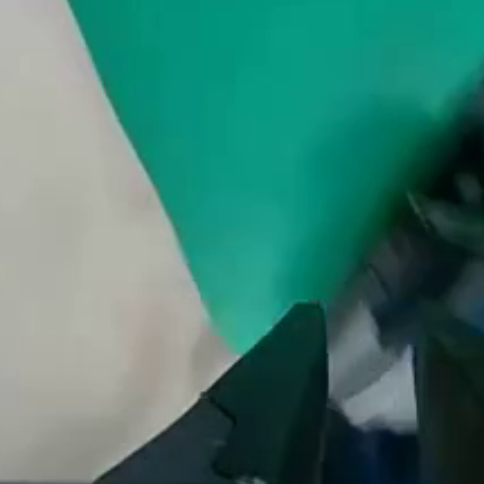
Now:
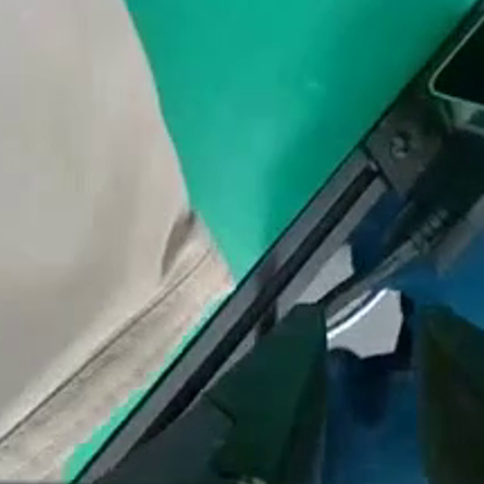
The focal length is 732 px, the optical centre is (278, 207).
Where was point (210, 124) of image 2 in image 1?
[224, 251]
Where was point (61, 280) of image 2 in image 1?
[111, 393]
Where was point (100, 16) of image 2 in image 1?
[128, 178]
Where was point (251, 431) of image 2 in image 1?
on the gripper
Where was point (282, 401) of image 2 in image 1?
on the gripper
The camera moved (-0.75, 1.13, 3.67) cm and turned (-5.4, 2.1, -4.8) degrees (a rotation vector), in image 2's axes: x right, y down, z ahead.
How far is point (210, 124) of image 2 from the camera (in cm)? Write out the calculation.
Same point in image 1: (224, 251)
Lens distortion: small
Without the rotation = (224, 251) rotated by (5.4, -2.1, 4.8) degrees = (196, 176)
Parallax in y = 176 - 124 = 52 px
Pixels from centre = 176 - 207 = -31 px
Depth = (focal length * move down - pixels from centre * move ahead) / parallax = (732 * 1.13 - (-31) * 3.67) / 52 = (827.16 - (-113.77)) / 52 = 940.93 / 52 = 18.1 cm
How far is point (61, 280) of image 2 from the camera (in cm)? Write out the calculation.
Same point in image 1: (111, 393)
Lens distortion: small
Without the rotation = (111, 393) rotated by (5.4, -2.1, 4.8) degrees = (74, 307)
Parallax in y = 307 - 280 = 27 px
Pixels from centre = 307 - 207 = 100 px
Depth = (focal length * move down - pixels from centre * move ahead) / parallax = (732 * 1.13 - 100 * 3.67) / 27 = (827.16 - 367) / 27 = 460.16 / 27 = 17.0 cm
